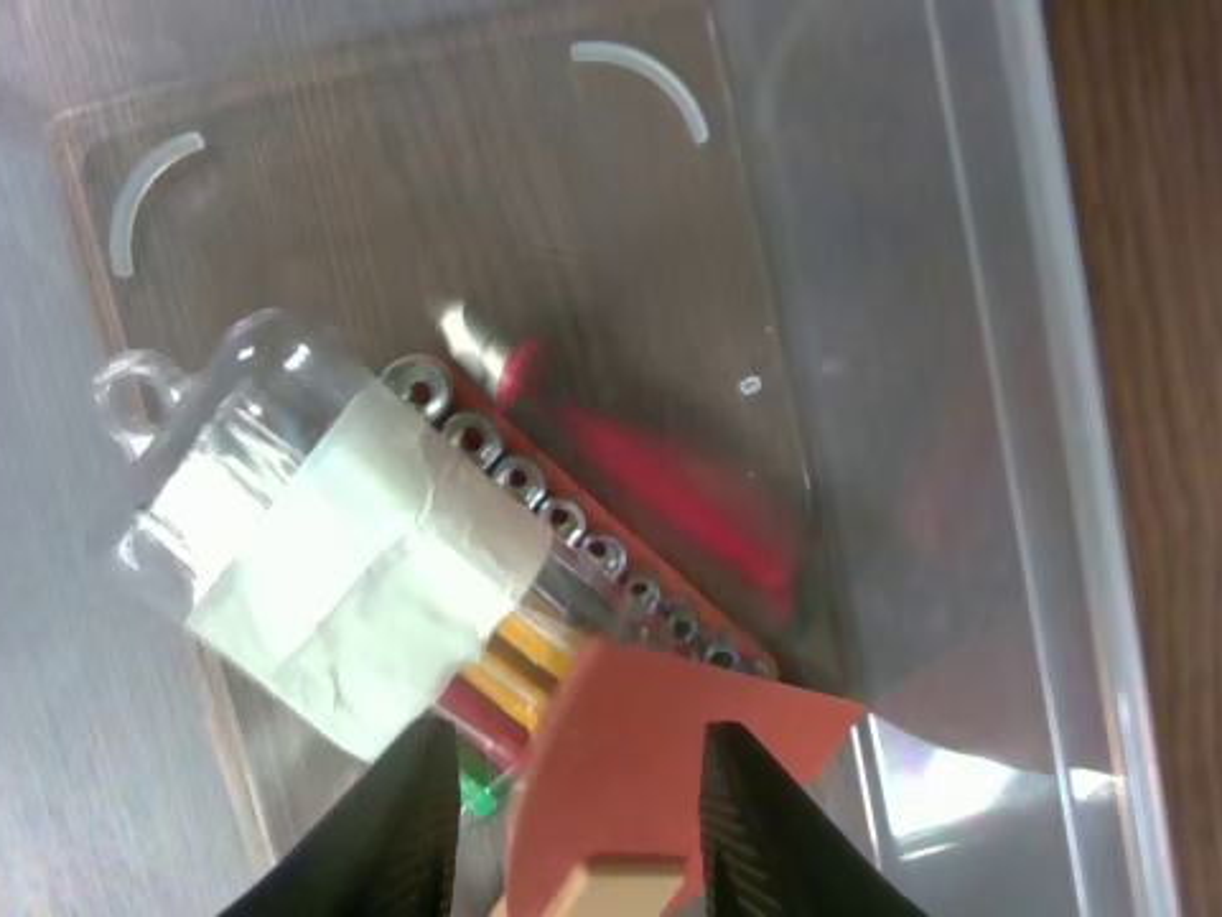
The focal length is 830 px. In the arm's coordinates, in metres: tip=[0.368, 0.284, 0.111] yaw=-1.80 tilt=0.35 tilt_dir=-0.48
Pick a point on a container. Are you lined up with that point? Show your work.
Container: at (785, 243)
Going straight down, the gripper lands at: (538, 599)
Offset right in the picture ≈ 0.066 m
Offset up in the picture ≈ 0.079 m
Picture right, in the arm's axes = (cos(yaw), sin(yaw)) = (cos(-1.80), sin(-1.80)) = (-0.227, -0.974)
Picture up, in the arm's axes = (-sin(yaw), cos(yaw)) = (0.974, -0.227)
Move = offset right × picture right + offset up × picture up = 0.066 × (-0.227, -0.974) + 0.079 × (0.974, -0.227) = (0.062, -0.082) m
Target = tip + move = (0.368, 0.284) + (0.062, -0.082) = (0.430, 0.202) m
Length of the move = √(0.062² + (-0.082)²) = 0.103 m
Lined up (within 0.02 m)? 0.103 ≥ 0.02, so no
